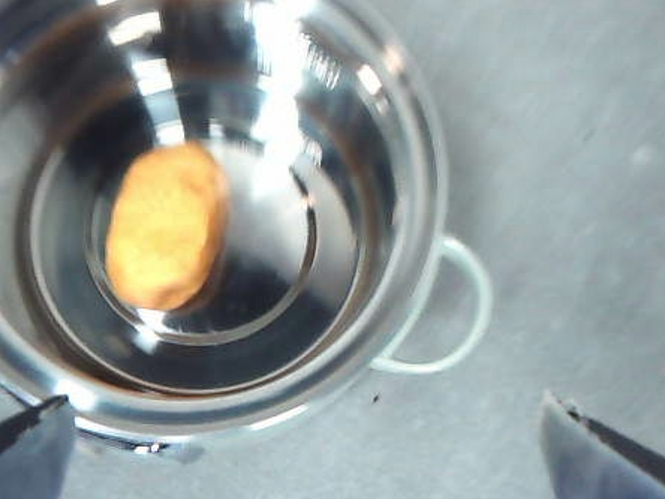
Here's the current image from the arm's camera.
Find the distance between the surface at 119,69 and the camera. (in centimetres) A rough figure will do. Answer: 37
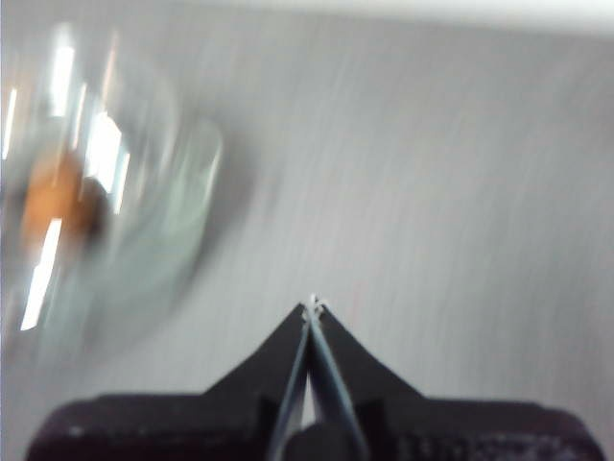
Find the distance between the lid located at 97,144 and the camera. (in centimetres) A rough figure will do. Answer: 47
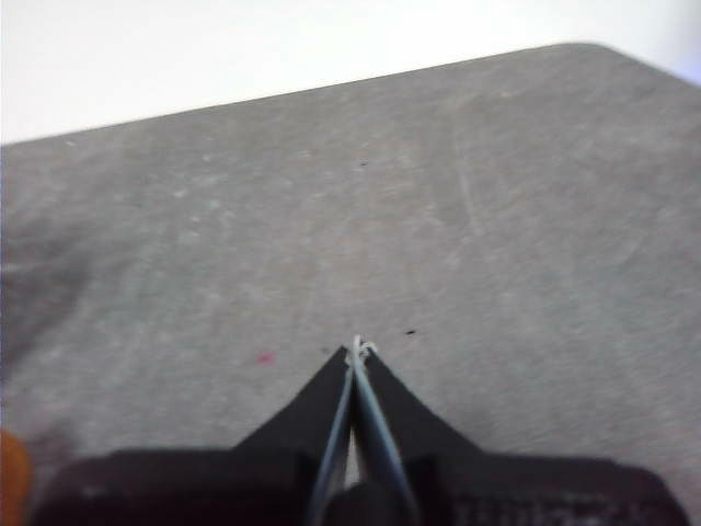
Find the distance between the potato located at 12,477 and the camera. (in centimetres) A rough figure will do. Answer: 23
